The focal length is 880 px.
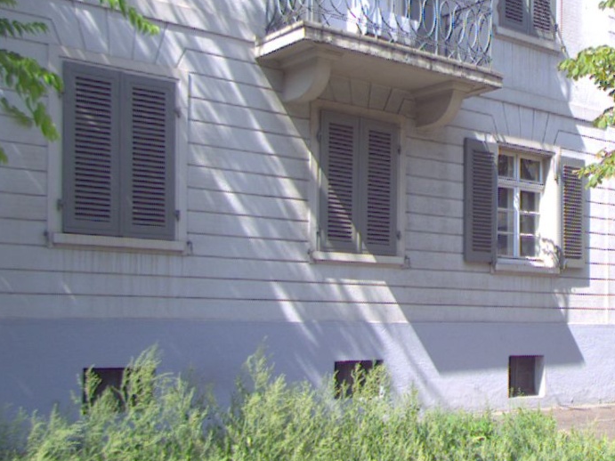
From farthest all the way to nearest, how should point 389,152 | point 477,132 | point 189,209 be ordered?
point 477,132
point 389,152
point 189,209

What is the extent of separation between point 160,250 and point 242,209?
43.0 inches

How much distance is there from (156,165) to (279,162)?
59.9 inches

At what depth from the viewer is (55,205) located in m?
9.41

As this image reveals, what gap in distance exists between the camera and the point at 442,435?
21.8ft

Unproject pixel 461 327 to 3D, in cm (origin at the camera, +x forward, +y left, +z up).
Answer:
(1203, -213, -128)

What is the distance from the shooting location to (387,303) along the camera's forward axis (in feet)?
37.6

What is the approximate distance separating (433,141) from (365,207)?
152 centimetres

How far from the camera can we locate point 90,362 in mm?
9433

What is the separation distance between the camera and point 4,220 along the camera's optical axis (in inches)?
360

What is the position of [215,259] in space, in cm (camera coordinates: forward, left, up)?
(1028, 99, -32)

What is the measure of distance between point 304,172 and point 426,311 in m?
2.51

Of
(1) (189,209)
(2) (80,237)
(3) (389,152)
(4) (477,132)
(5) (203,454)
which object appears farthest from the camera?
(4) (477,132)

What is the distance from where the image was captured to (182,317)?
996 cm

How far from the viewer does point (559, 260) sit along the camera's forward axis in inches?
517

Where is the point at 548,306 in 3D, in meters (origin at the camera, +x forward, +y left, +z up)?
(13.01, -3.66, -1.09)

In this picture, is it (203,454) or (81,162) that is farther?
(81,162)

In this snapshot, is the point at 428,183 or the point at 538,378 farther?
the point at 538,378

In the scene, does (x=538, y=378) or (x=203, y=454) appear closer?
(x=203, y=454)

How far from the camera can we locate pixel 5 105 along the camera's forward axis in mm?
9256

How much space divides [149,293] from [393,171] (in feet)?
11.9

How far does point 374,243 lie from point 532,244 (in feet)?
11.0

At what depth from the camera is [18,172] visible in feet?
30.4
